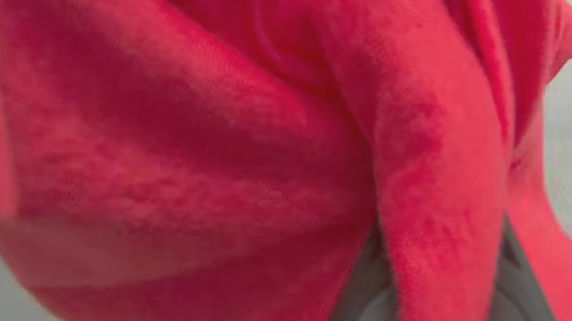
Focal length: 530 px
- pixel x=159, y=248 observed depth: 10.0 cm
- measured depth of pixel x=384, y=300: 7.4 cm
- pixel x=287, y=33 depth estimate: 8.9 cm
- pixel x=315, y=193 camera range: 9.6 cm
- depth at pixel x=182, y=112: 9.5 cm
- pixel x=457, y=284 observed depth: 7.1 cm
